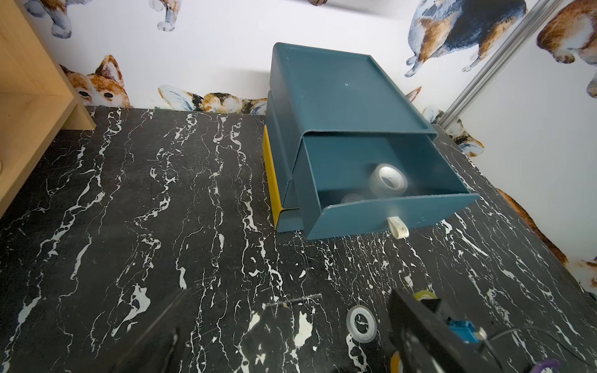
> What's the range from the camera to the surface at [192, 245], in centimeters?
34.6 cm.
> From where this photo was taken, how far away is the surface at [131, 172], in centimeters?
40.2 cm.
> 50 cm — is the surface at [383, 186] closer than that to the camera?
Yep.
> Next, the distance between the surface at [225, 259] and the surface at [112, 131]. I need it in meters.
0.370 m.
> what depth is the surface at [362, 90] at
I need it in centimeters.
30.1 cm.
